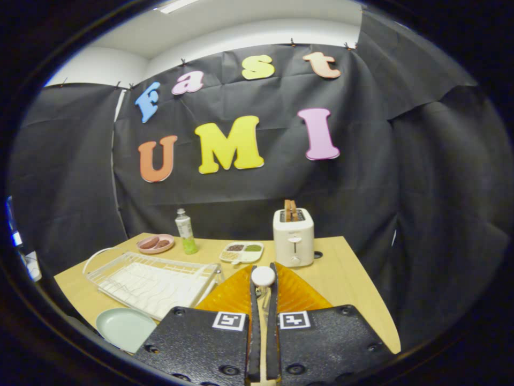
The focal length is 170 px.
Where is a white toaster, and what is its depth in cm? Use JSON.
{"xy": [294, 232], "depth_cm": 47.9}
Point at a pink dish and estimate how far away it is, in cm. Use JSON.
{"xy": [153, 250], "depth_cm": 60.1}
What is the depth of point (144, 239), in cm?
68.7
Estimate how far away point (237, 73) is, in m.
0.736
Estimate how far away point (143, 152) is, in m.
0.859
